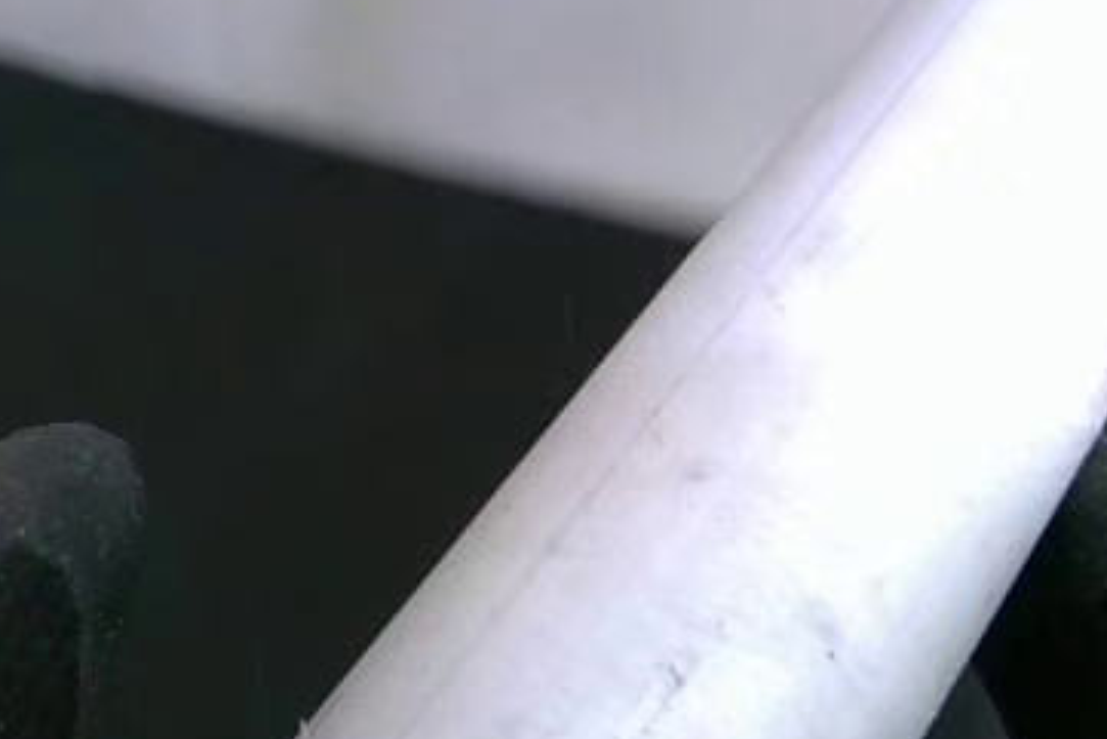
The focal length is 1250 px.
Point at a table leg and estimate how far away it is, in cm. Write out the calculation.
Position in the image: (746, 433)
Endpoints: (663, 292), (1014, 579)
Apparent size = sqrt((1014 - 663)^2 + (579 - 292)^2) = 453 px
True size ≈ 3.1 cm
Distance = focal length * true size / apparent size = 1250 * 3.1 / 453 = 8.6 cm
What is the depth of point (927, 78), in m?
0.09
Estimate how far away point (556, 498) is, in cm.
8.3
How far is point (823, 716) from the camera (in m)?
0.07
